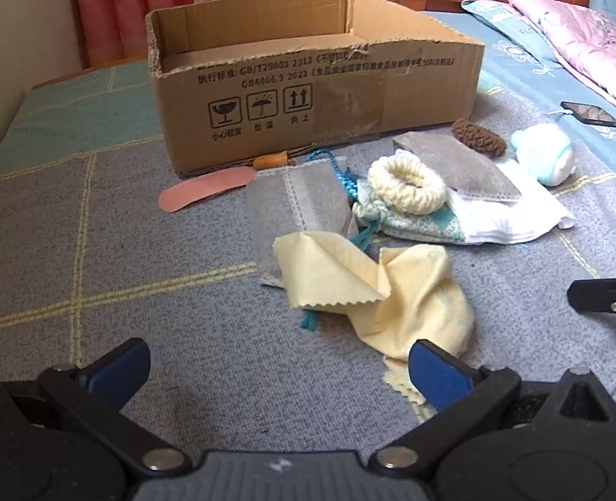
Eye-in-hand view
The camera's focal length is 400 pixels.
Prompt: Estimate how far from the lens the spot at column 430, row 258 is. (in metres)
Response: The camera sees the spot at column 430, row 258 at a depth of 0.163 m.

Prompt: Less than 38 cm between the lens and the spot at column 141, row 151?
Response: Yes

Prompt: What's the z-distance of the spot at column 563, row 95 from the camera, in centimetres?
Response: The distance from the camera to the spot at column 563, row 95 is 70.9 cm.

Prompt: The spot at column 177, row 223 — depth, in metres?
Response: Seen from the camera, the spot at column 177, row 223 lies at a depth of 0.230 m.

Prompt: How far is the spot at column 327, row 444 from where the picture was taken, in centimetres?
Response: From the viewpoint of this photo, the spot at column 327, row 444 is 14.6 cm away.

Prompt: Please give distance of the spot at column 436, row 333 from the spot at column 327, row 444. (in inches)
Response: The real-world distance between the spot at column 436, row 333 and the spot at column 327, row 444 is approximately 2.5 in.

